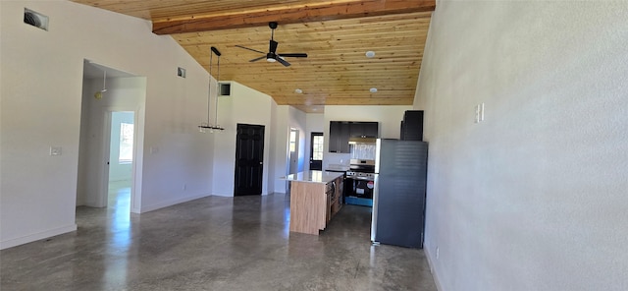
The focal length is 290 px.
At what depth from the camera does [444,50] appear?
10.2 feet

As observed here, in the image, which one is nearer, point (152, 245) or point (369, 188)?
point (152, 245)

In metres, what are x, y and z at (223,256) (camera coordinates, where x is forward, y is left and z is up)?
(3.53, 1.12, -1.36)

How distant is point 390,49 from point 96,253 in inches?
204

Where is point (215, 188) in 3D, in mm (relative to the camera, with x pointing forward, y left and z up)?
(7602, 2611, -1130)

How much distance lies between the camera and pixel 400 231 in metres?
4.12

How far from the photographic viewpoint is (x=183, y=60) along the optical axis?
617 centimetres

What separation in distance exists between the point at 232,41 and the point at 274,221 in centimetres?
348

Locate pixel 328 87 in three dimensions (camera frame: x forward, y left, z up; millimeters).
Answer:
(6773, -336, 1377)

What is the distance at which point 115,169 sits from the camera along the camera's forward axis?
9.15 meters

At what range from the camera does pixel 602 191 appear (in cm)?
76

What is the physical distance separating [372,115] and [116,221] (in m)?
6.09

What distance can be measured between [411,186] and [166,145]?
4.85 metres

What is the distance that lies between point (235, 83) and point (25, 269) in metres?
5.45

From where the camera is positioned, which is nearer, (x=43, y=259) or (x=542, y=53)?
(x=542, y=53)

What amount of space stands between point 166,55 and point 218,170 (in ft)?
10.2

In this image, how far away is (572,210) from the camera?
876 mm

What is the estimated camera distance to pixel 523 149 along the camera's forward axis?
47.4 inches

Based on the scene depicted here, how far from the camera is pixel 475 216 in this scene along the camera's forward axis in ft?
5.93

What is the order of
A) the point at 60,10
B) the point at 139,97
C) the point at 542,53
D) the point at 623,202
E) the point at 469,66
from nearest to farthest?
1. the point at 623,202
2. the point at 542,53
3. the point at 469,66
4. the point at 60,10
5. the point at 139,97

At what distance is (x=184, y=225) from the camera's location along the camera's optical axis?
4.76m

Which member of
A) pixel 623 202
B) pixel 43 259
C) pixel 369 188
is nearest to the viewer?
pixel 623 202
